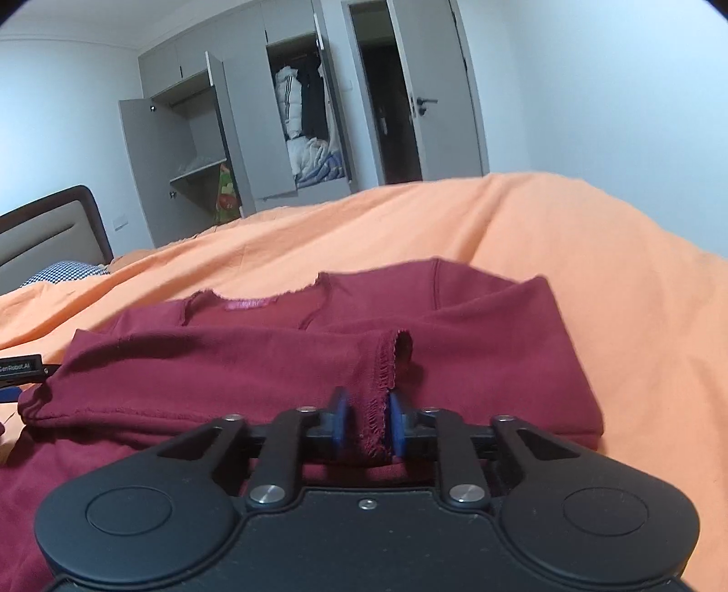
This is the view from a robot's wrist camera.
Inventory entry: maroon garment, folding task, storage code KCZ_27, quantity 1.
Could you figure out which of the spot at (131, 241) and the orange bedspread at (614, 283) is farther away? Answer in a sentence. Answer: Of the spot at (131, 241) and the orange bedspread at (614, 283), the more distant from the viewpoint is the spot at (131, 241).
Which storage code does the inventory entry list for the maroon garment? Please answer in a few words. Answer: Storage code KCZ_27
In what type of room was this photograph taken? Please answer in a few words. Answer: A bedroom
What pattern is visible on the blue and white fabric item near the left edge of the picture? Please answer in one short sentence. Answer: It has a small checked pattern.
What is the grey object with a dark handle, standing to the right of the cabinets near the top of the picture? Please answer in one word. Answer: Door
